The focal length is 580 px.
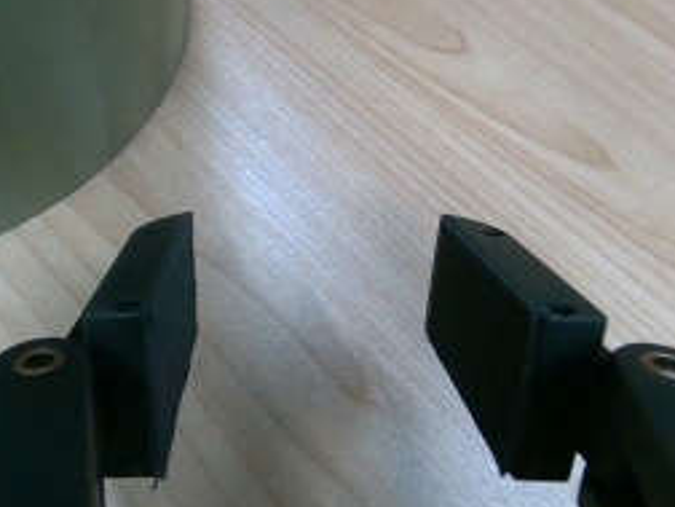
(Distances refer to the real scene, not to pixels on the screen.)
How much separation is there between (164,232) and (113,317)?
0.079ft

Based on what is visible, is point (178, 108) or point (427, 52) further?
point (427, 52)

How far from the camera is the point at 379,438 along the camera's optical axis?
0.409 ft

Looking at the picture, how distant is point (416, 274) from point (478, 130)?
4.7 centimetres

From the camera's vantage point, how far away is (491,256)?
0.085 metres

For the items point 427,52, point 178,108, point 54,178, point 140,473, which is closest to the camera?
point 140,473

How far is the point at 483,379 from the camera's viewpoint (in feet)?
0.279

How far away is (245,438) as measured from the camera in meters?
0.119

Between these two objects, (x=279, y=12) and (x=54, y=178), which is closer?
(x=54, y=178)

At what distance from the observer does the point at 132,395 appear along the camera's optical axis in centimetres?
6.9

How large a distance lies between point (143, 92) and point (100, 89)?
0.020 meters

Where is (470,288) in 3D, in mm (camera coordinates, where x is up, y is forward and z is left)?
(-5, 88, -19)

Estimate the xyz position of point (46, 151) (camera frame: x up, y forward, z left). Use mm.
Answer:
(21, 111, 59)

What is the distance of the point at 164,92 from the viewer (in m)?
0.145

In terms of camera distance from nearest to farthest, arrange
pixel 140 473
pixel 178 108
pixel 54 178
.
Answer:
pixel 140 473
pixel 54 178
pixel 178 108

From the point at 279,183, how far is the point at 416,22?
69 mm

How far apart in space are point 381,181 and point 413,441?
6.2 centimetres

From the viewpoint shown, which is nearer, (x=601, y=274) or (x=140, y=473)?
(x=140, y=473)

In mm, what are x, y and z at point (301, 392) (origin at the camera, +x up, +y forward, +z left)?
(-30, 125, 8)

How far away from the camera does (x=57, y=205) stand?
0.422 ft

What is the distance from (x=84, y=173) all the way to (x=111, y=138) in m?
0.010

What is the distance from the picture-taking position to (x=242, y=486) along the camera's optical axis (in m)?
0.115

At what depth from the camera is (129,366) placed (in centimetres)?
6.8
